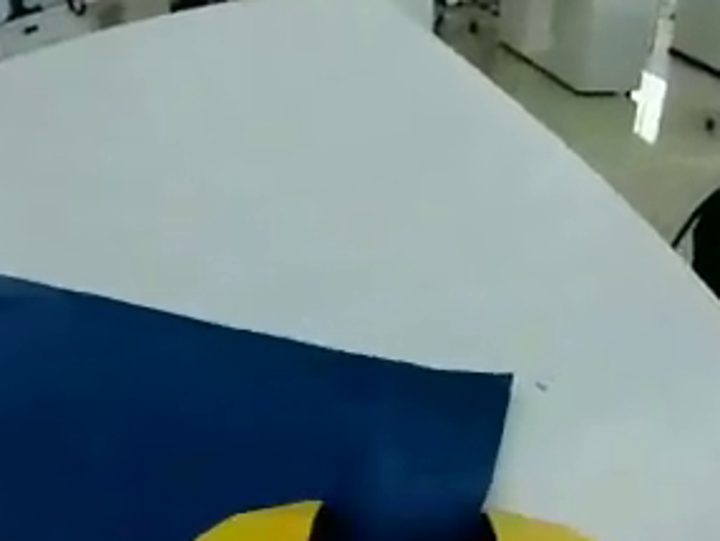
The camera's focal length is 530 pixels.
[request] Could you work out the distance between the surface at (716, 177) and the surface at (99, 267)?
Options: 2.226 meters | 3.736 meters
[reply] 2.226 meters
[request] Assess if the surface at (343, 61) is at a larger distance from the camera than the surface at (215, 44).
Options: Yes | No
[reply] No
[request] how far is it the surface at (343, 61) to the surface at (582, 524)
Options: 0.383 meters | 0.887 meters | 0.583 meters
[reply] 0.383 meters
